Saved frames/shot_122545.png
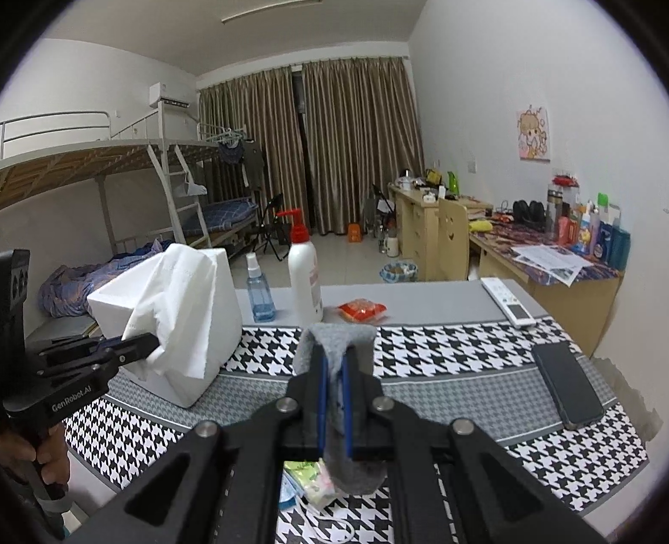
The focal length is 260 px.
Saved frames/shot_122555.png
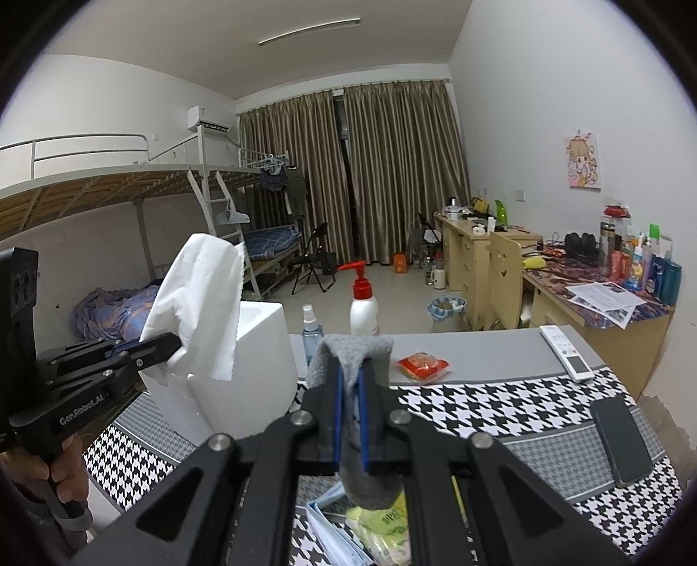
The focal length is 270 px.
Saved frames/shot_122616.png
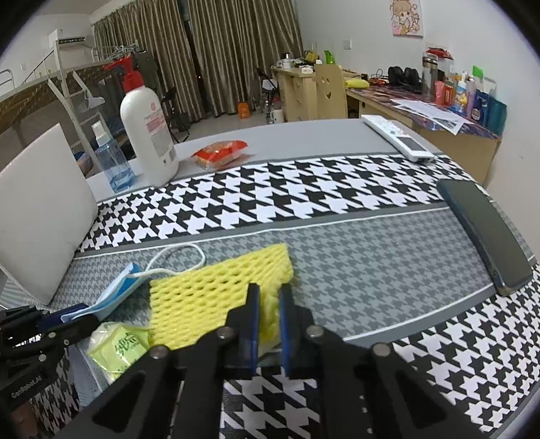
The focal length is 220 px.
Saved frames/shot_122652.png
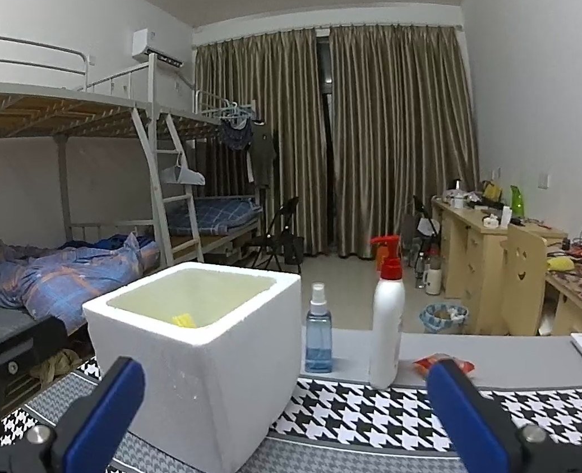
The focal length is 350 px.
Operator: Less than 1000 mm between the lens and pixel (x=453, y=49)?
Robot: No
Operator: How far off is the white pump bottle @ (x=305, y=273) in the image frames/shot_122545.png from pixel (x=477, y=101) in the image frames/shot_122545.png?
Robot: Approximately 2110 mm
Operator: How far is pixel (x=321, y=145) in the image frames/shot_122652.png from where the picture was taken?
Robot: Approximately 3824 mm
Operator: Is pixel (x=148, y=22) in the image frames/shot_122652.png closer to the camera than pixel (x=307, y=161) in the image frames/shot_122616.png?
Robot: No
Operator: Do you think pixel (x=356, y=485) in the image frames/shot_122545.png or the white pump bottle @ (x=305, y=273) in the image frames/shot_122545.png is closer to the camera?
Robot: Pixel (x=356, y=485) in the image frames/shot_122545.png
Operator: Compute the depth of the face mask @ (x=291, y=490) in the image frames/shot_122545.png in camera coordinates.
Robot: Approximately 166 mm
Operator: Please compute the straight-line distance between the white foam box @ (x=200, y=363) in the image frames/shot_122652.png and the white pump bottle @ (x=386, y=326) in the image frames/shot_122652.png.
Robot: Approximately 240 mm
